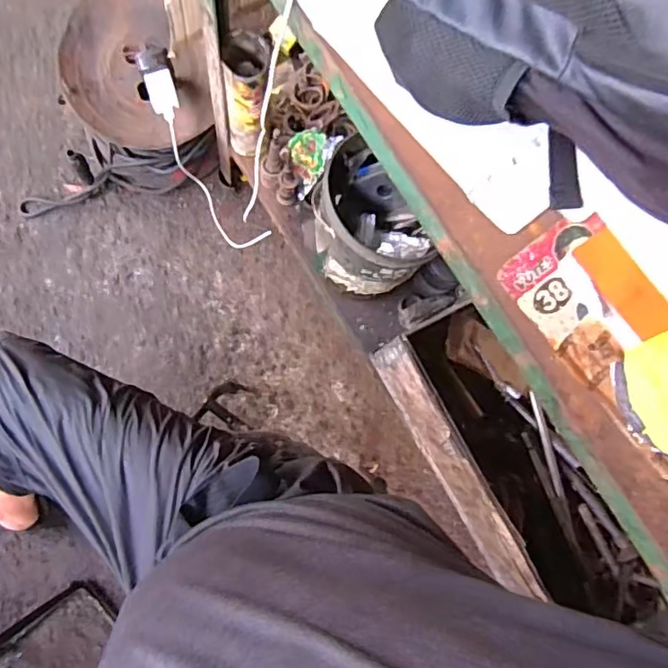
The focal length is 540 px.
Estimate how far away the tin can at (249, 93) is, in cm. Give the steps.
Edges: (252, 31), (236, 154)
True size ~ 18.0 cm
Size in the image = sqrt((252 - 236)**2 + (154 - 31)**2) = 124 px
Depth = focal length * true size / size in the image = 540 * 18.0 / 124 = 78.4 cm
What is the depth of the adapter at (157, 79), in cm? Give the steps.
Edges: (149, 45), (169, 123)
True size ~ 12.6 cm
Size in the image = sqrt((169 - 149)**2 + (123 - 45)**2) = 81 px
Depth = focal length * true size / size in the image = 540 * 12.6 / 81 = 84.0 cm
